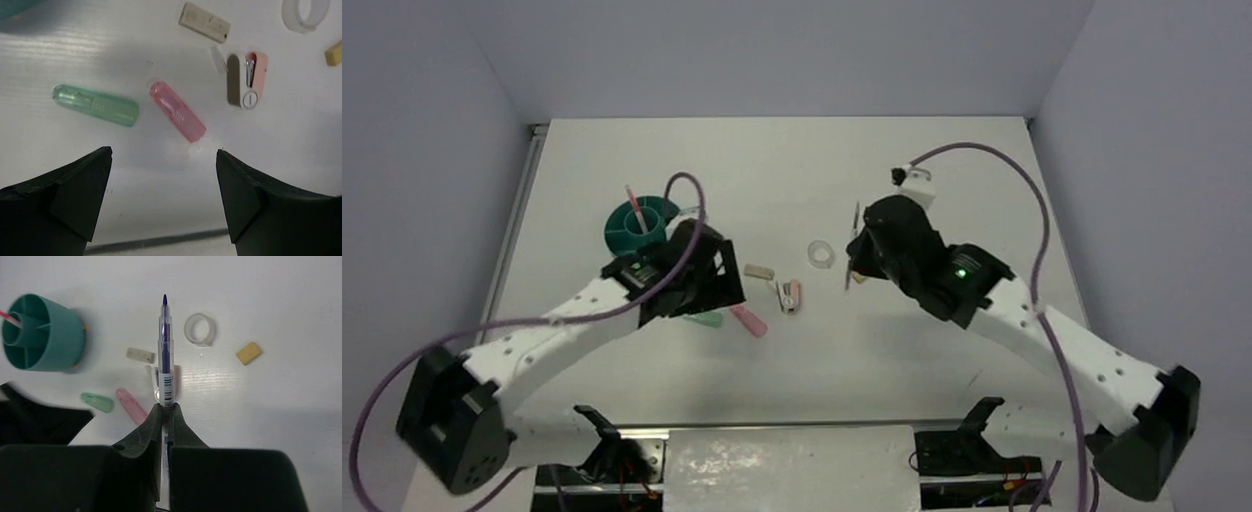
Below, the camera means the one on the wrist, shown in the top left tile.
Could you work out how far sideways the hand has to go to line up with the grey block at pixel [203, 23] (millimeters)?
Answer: 39 to the right
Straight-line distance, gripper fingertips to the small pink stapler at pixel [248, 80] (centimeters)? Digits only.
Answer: 14.7
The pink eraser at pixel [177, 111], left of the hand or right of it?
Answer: right
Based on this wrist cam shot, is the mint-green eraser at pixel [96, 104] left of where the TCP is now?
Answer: yes
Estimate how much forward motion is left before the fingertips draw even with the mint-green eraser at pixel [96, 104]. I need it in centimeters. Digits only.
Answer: 7.2
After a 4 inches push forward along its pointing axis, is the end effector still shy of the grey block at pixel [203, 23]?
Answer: yes
